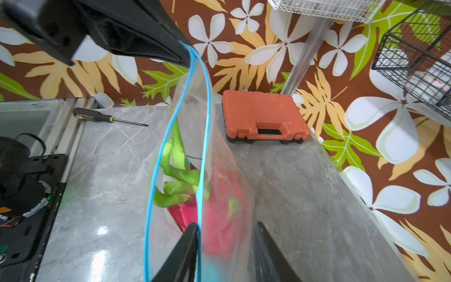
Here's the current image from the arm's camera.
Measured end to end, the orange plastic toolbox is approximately 0.266 m.
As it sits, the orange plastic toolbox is 0.059 m tall.
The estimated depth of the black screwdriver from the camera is 0.435 m.
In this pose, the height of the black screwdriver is 0.026 m.
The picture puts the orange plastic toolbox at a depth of 0.490 m.
